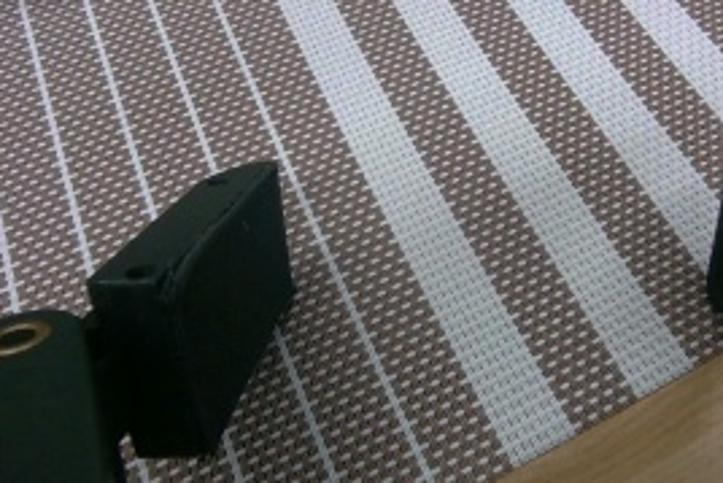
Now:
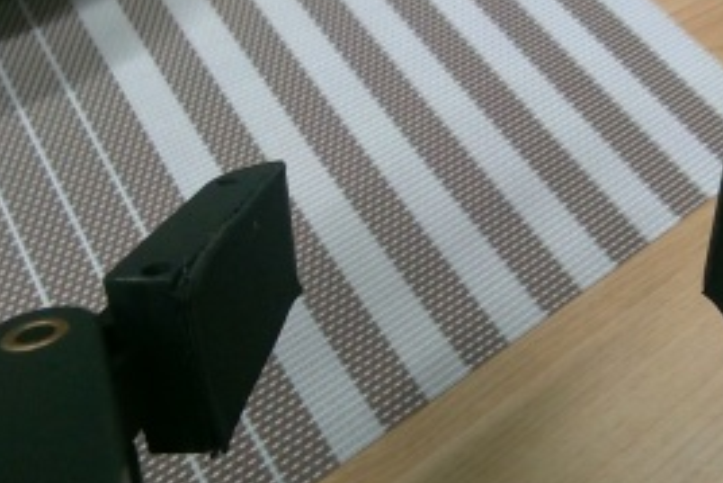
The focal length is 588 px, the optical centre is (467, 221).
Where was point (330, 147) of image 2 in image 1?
[509, 58]
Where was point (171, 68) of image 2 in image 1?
out of view
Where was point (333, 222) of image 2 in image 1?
[510, 149]
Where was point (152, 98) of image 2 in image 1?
out of view
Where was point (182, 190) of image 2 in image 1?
[323, 90]
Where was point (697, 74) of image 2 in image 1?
out of view
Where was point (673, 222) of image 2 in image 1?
out of view
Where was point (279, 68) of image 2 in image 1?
out of view
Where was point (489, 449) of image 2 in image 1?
[718, 478]
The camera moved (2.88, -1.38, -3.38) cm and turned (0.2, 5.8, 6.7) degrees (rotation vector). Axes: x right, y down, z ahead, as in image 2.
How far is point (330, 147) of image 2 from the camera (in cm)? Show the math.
In image 1: (509, 58)
Lens distortion: small
With the camera's turn undone = (509, 58) rotated by (-0.2, -5.8, -6.7) degrees = (430, 60)
Shift in x = 430 - 330 = 100 px
Pixels from centre = 430 - 467 = -37 px
Depth = (focal length · move right - pixels from centre · move ahead) / shift = (588 · 2.88 - (-37) · (-3.38)) / 100 = (1693.44 - 125.06) / 100 = 1568.38 / 100 = 15.7 cm
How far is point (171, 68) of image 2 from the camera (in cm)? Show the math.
In image 1: out of view, so can't triangulate
Estimated depth ≈ 16.4 cm
